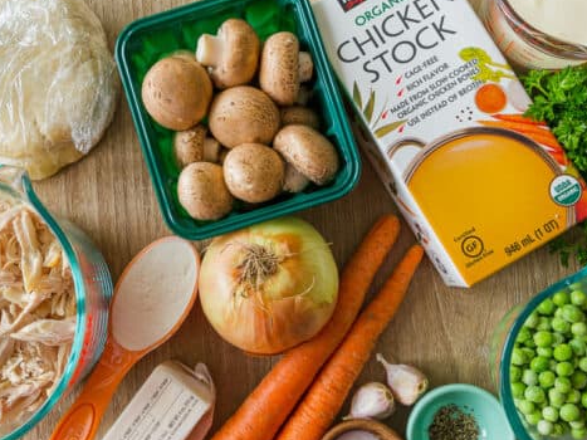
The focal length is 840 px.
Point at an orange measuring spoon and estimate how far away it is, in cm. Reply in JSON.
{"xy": [128, 340], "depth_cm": 52.4}
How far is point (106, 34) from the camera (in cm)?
54.7
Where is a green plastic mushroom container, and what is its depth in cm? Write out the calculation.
Position in the image: (184, 35)
Endpoints: (204, 0), (269, 219)
Size in the image = sqrt((269 - 204)**2 + (219 - 0)**2) = 228 px
Actual size ~ 13.6 cm
Distance from the camera = focal length * actual size / size in the image = 840 * 13.6 / 228 = 50.1 cm
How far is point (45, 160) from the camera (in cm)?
52.5
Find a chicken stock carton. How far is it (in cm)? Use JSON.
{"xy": [448, 117], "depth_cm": 50.6}
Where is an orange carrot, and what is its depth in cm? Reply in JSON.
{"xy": [287, 381], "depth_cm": 53.4}
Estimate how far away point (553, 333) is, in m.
0.507
